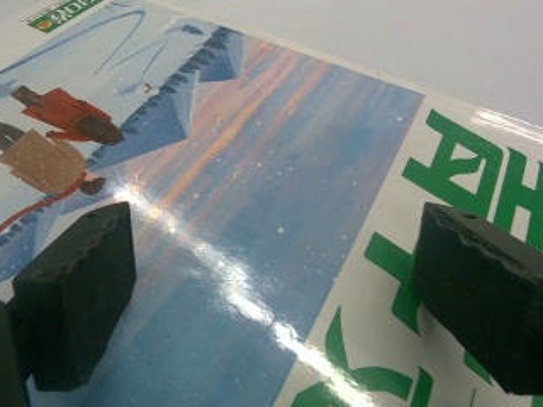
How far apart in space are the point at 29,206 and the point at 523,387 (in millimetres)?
130

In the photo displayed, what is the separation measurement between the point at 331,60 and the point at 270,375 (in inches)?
5.02

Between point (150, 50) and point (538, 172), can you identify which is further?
point (150, 50)

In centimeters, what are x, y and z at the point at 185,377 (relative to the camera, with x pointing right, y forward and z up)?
(-2.1, 8.7, -4.2)

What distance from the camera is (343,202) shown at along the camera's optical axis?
118 millimetres

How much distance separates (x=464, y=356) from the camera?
0.094 meters

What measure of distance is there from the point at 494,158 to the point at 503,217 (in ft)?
0.082

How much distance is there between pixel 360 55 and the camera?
179 mm

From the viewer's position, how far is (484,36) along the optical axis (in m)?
0.195

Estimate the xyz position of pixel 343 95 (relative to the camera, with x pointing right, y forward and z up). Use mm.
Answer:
(28, 147, 42)

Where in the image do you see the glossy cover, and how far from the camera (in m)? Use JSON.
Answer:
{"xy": [223, 170], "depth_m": 0.123}

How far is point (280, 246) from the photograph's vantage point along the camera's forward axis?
10.8 centimetres

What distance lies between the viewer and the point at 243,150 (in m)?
0.128

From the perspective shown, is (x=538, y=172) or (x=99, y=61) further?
(x=99, y=61)

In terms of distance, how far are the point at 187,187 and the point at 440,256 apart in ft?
0.244

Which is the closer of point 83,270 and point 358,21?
point 83,270

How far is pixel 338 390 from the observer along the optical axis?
0.088 meters

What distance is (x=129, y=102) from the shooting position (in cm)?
13.8
